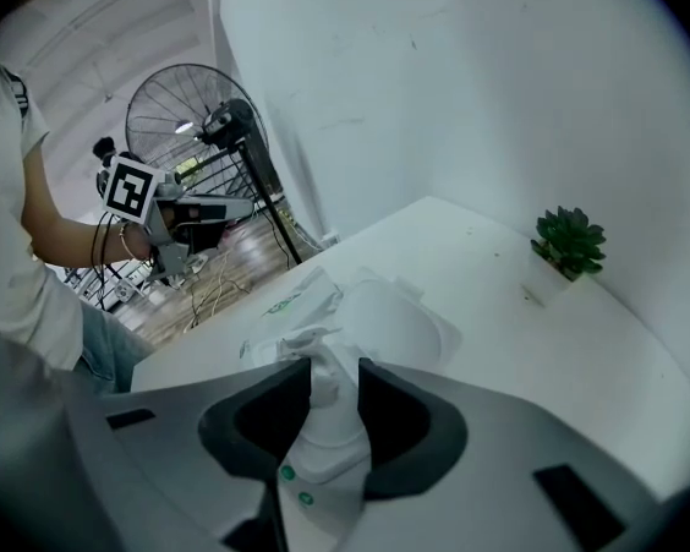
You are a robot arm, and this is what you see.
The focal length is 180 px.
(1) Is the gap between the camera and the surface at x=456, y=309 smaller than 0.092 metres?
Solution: no
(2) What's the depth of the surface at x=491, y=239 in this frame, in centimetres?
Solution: 20.2 centimetres
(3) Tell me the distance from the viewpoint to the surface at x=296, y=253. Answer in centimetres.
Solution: 102.1 centimetres
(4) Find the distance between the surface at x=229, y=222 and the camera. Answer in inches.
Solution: 8.9 inches
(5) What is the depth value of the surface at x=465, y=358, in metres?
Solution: 0.131 metres
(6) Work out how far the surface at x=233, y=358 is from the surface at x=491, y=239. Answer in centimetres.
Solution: 33.8 centimetres
